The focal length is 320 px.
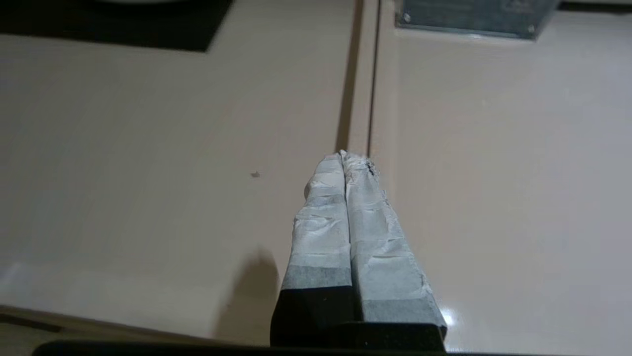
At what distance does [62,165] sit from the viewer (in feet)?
0.871

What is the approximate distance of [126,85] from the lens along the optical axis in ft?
1.019

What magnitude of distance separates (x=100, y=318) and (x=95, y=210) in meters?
0.083

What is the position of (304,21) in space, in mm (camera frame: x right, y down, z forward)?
(-15, -182, 364)

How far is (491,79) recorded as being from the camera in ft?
1.044

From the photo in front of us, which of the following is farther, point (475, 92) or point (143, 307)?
point (475, 92)

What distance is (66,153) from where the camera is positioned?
272 mm

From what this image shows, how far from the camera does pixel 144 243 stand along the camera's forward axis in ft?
0.760

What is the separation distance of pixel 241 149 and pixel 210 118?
4.7cm

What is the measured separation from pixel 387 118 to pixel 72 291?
0.903 ft

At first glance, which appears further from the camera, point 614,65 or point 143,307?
point 614,65

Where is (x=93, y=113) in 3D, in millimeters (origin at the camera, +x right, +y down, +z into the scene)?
(-209, -61, 293)

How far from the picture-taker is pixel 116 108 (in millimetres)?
297

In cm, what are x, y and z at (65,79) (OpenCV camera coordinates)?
(-25.2, -10.0, 31.4)

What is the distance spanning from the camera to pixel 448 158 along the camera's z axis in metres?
0.272

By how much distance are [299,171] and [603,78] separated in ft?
1.060

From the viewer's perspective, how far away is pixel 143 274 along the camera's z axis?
0.722 ft

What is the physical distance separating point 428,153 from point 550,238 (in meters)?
0.110

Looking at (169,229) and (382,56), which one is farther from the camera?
(382,56)

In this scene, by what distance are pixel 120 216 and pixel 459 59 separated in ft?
1.148

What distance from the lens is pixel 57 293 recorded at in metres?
0.213
